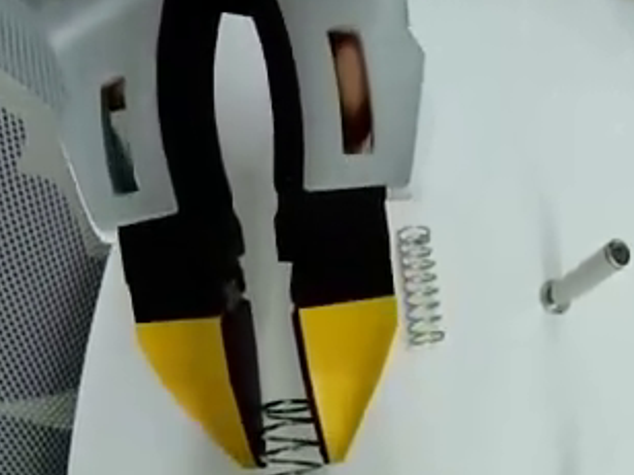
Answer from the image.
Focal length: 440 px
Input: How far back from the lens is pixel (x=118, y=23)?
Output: Maybe 80 millimeters.
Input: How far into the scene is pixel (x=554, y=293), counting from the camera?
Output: Roughly 182 millimeters.
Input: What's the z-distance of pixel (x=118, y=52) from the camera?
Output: Approximately 81 millimeters.
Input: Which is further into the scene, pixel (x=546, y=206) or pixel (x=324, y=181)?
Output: Farther: pixel (x=546, y=206)
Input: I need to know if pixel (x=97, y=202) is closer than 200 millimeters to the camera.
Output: yes
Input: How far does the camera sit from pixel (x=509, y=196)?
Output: It's 214 millimeters away.
